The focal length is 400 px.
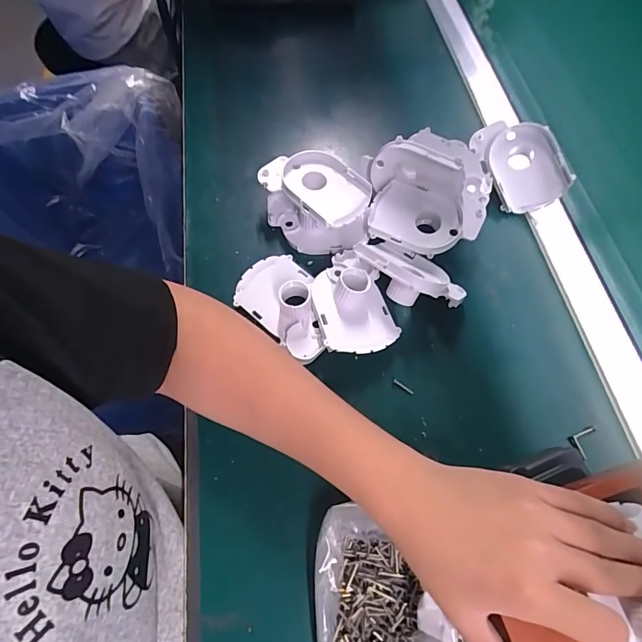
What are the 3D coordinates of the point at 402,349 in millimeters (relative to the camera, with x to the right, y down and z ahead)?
(70, 24, 349)

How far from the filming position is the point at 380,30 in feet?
1.88

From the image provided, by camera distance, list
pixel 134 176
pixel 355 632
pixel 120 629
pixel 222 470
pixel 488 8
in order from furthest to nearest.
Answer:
1. pixel 488 8
2. pixel 134 176
3. pixel 222 470
4. pixel 355 632
5. pixel 120 629

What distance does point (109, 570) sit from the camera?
0.21 meters

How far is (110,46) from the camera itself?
0.84m

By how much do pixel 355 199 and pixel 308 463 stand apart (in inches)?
9.45

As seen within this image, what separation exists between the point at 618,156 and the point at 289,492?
5.202 ft

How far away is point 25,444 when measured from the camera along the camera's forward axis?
19.0 cm

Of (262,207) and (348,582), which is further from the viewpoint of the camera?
(262,207)

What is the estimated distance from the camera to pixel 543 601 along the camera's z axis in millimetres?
188

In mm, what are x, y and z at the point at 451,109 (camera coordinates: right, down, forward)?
(196, -315, 605)

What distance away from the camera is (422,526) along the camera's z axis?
0.22 meters

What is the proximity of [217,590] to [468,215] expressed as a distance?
361 mm

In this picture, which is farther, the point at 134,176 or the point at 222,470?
the point at 134,176

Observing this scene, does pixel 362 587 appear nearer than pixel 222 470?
Yes

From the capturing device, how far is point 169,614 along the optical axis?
27.8cm

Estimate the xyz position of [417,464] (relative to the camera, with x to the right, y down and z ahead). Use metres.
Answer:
(0.058, 0.086, 0.243)

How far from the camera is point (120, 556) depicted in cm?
21.6

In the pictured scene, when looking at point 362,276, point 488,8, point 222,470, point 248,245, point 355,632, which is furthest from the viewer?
point 488,8

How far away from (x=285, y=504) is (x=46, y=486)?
157mm

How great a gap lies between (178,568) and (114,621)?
0.274 feet

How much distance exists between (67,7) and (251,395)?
0.88m

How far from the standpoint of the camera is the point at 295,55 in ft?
1.96
